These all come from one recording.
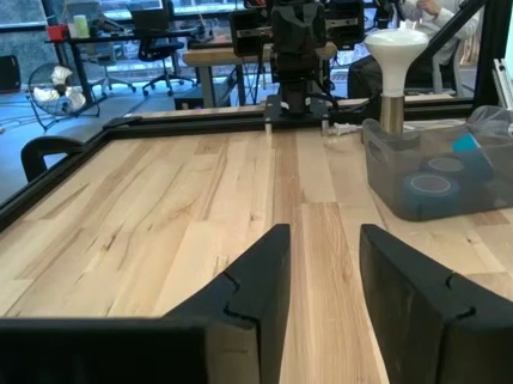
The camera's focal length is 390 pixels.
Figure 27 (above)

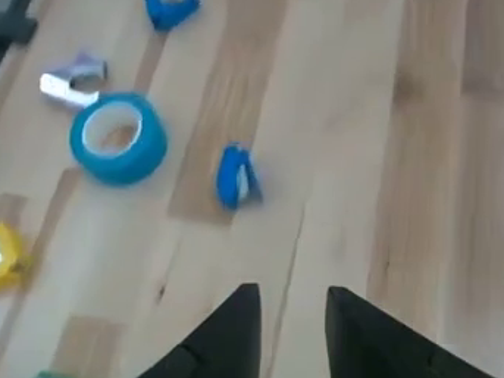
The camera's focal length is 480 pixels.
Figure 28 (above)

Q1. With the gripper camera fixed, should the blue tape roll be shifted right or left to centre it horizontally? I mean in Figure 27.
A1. left

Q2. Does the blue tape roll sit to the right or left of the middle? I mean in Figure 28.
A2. left

